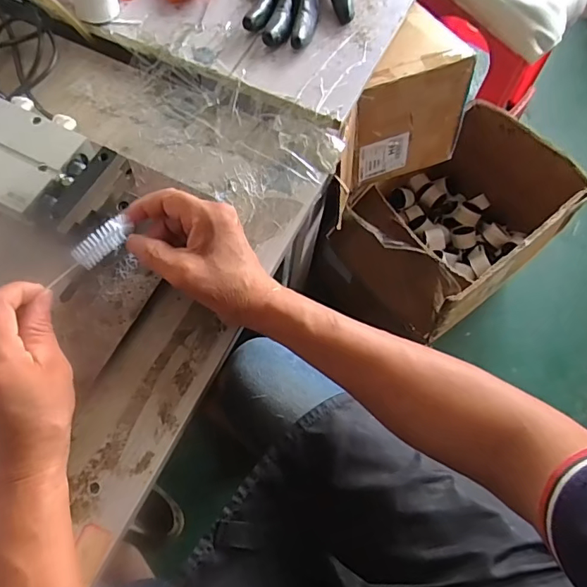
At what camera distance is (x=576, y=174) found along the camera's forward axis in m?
0.948

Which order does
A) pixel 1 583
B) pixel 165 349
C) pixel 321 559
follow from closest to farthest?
pixel 1 583, pixel 165 349, pixel 321 559

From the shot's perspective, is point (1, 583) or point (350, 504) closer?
point (1, 583)

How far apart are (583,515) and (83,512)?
1.112 feet

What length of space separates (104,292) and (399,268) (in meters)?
0.643

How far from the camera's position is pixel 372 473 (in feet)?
1.679

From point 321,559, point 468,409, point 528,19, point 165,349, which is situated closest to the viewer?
point 468,409

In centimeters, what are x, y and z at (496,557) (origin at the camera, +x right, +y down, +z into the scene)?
(18.6, 24.3, 45.9)

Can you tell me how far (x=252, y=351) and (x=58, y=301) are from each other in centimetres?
25.2

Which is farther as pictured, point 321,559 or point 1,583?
point 321,559

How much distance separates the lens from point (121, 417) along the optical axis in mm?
390

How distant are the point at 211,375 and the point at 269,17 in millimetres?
411

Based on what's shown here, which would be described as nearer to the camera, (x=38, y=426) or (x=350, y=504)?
(x=38, y=426)

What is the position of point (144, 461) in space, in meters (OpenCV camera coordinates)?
(-0.120, 0.135, 0.378)

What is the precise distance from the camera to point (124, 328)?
1.330 ft

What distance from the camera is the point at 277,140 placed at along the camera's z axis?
1.640ft

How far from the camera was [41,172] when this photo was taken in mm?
419

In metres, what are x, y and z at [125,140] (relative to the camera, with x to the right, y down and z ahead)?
(-0.184, -0.167, 0.499)

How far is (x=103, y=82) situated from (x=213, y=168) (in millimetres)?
183

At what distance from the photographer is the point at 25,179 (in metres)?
0.415

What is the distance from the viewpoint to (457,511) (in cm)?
48.8

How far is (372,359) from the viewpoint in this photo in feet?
1.245

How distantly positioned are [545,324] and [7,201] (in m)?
1.236
